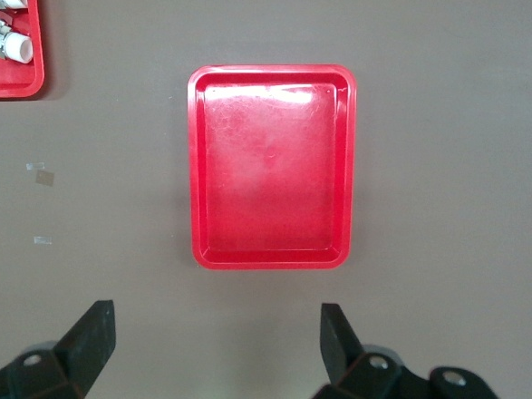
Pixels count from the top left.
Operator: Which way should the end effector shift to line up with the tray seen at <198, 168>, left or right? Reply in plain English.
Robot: To bring the tool in line with the tray seen at <198, 168>, nudge it left.
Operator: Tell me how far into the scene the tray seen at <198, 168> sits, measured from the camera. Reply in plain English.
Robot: The tray seen at <198, 168> appears at a camera distance of 56.7 centimeters.
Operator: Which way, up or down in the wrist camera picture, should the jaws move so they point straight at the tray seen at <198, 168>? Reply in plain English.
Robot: In the camera picture, the vertical way to aim at the tray seen at <198, 168> is up.
